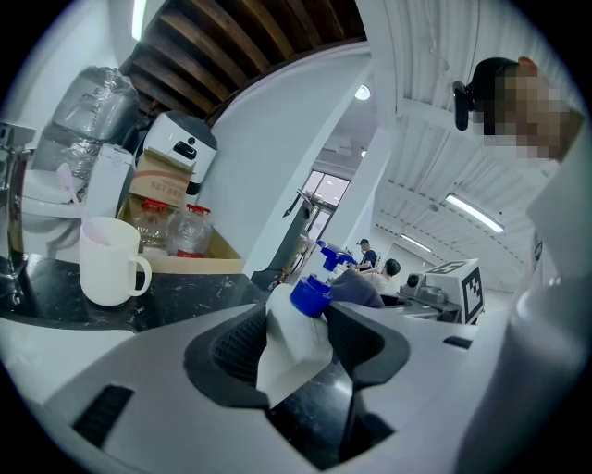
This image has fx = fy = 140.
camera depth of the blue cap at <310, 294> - 9.4 cm
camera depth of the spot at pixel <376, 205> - 362.5 cm
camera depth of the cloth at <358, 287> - 12.9 cm
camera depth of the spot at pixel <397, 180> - 238.3 cm
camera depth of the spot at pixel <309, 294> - 9.4 cm
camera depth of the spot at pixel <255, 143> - 85.6 cm
